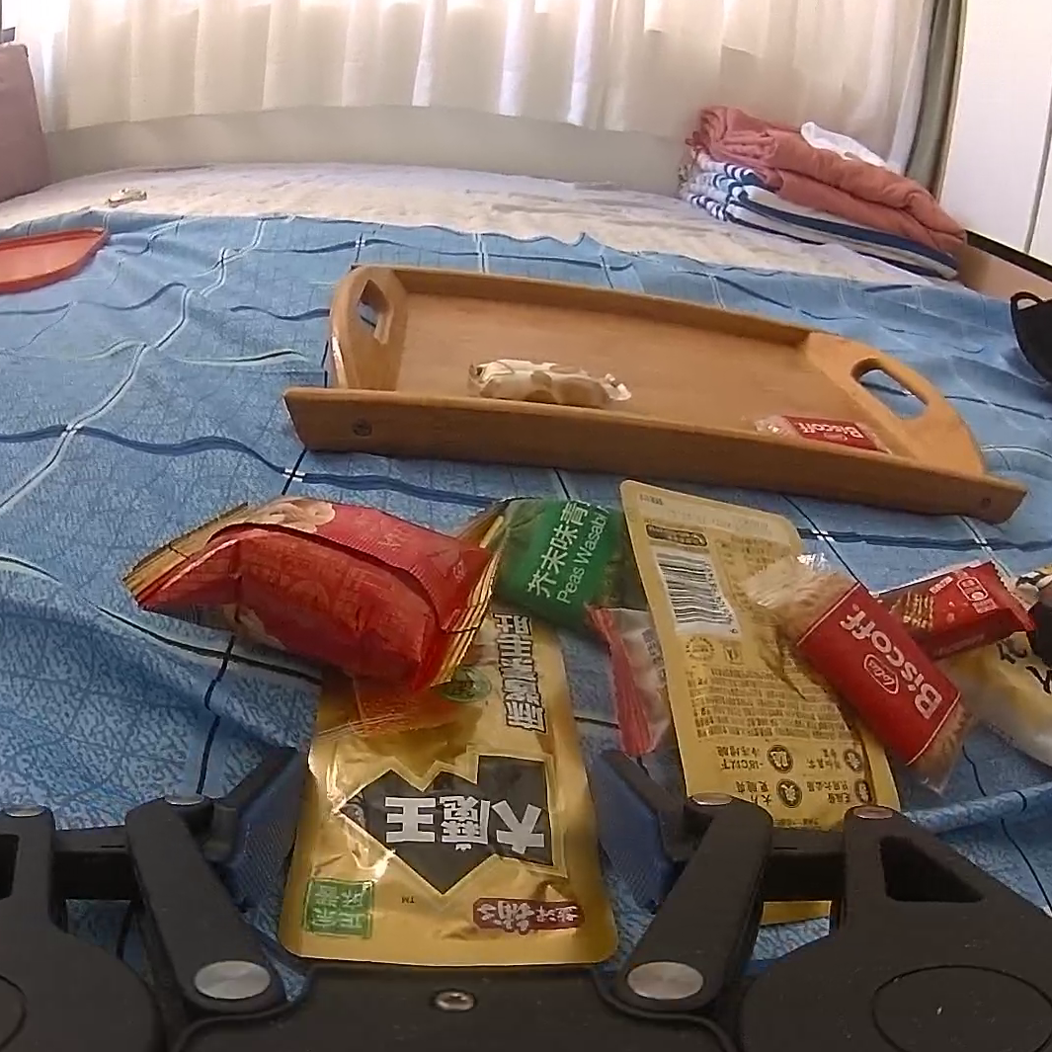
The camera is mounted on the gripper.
Does the puffy red bag at pixel column 318, row 598 have to shift right or left so it's in the horizontal middle of the photo? Right
Tell me whether the wooden tray at pixel column 655, row 429 has to head closer to the camera or farther from the camera to reach the gold pouch. Closer
Would a person carrying the green pea packet over to the puffy red bag at pixel column 318, row 598 have to move it toward the right or the left side of the photo? Left
quick one: in the image, would the wooden tray at pixel column 655, row 429 go down or up to get to the gold pouch? Down
Considering the gripper fingers open to 90 mm, is the puffy red bag at pixel column 318, row 598 too wide to fit between them? (Y/N) N
